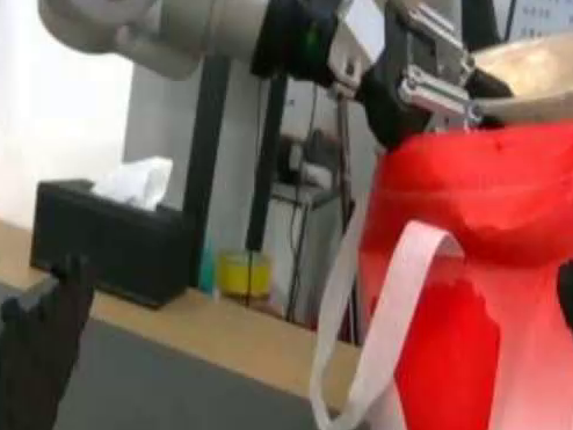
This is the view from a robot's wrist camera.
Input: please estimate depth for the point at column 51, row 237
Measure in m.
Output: approx. 0.824 m
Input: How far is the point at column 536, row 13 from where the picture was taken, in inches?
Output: approx. 100.0 in
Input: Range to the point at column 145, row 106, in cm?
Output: approx. 103.8 cm
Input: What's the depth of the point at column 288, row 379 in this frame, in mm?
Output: approx. 712 mm
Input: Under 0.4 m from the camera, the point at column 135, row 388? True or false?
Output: false
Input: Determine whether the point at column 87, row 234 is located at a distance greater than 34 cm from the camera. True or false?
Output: true
